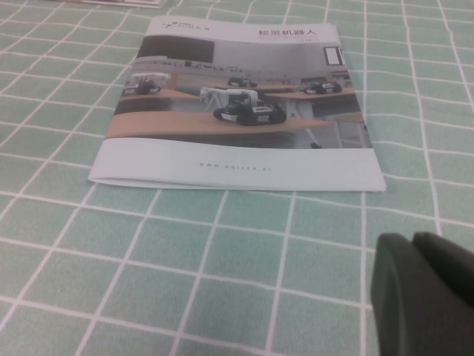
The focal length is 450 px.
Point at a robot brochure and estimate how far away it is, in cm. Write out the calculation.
Position in the image: (229, 105)
Endpoints: (118, 101), (359, 106)
Apparent size = sqrt((359 - 118)**2 + (106 - 101)**2) = 241 px
Physical size ~ 21.0 cm
Depth = focal length * physical size / apparent size = 450 * 21.0 / 241 = 39.2 cm
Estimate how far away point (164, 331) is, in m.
0.240
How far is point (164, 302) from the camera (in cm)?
25.3
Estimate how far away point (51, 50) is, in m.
0.488
